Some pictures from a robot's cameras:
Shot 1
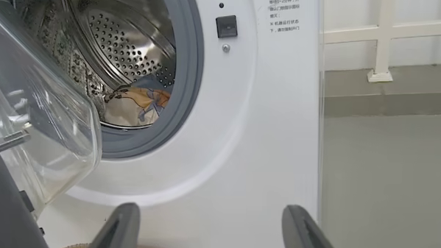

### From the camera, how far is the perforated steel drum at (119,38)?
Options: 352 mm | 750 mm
750 mm

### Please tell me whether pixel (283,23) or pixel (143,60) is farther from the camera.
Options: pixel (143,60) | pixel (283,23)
pixel (143,60)

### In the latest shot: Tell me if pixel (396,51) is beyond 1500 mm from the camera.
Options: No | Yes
No

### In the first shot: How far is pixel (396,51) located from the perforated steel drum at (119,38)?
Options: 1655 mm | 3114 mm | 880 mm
880 mm

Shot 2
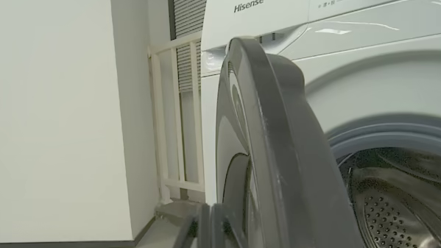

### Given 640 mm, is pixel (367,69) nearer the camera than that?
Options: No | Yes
Yes

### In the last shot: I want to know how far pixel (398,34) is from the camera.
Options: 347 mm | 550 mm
347 mm

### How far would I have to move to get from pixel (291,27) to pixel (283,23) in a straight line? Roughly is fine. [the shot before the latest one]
8 mm

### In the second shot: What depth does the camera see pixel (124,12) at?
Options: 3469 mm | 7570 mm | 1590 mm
1590 mm

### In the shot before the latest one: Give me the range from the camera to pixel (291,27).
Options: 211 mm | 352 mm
352 mm

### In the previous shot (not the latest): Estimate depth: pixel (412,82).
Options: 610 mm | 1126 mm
1126 mm

